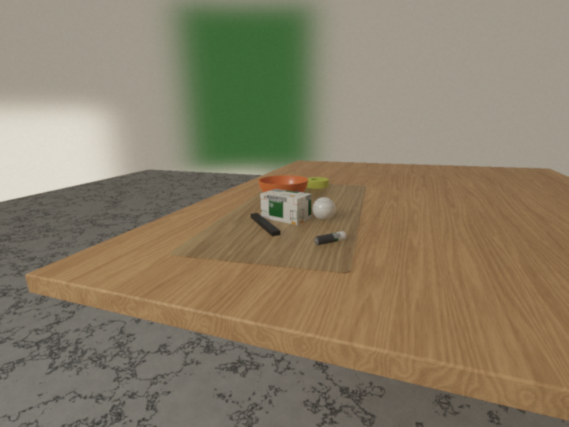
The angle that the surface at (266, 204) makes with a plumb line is 0 deg.
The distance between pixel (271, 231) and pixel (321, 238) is 9 cm.
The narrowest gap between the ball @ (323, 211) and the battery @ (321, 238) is 8 cm.
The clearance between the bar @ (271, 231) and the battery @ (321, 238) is 7 cm.
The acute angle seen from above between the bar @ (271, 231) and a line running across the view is 67 deg.
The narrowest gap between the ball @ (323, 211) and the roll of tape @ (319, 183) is 25 cm.
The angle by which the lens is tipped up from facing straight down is 74 deg.
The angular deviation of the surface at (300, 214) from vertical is 0 deg.
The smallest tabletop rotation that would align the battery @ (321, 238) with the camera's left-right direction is 25 deg.
